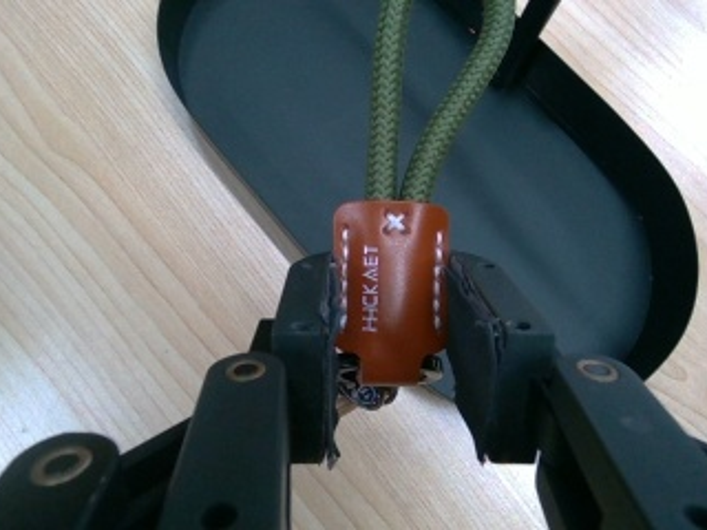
**Question:** What is the depth value of the black oval tray at (571, 199)?
a. 41.6 cm b. 24.6 cm
**Answer:** b. 24.6 cm

**Question:** Depth of the point at (317, 403) from the viewer?
a. 14.9 cm b. 7.8 cm
**Answer:** b. 7.8 cm

**Question:** From where this photo was taken, how far away is the point at (524, 482)?
a. 11.1 cm b. 22.0 cm c. 2.9 cm d. 5.7 cm
**Answer:** b. 22.0 cm

**Question:** Range to the point at (250, 420)?
a. 12.1 cm b. 6.1 cm
**Answer:** b. 6.1 cm

**Question:** Guess how far the point at (628, 111) is from the lens.
a. 25.9 cm b. 12.5 cm
**Answer:** a. 25.9 cm

**Question:** does the camera sit more than 29 cm from the point at (632, 361)
a. No b. Yes
**Answer:** a. No

**Question:** Say the depth of the point at (93, 202).
a. 16.4 cm b. 23.8 cm c. 11.3 cm d. 34.6 cm
**Answer:** b. 23.8 cm

**Question:** How far does the camera sit from the point at (575, 177)?
a. 122.8 cm b. 24.9 cm c. 42.3 cm d. 72.1 cm
**Answer:** b. 24.9 cm

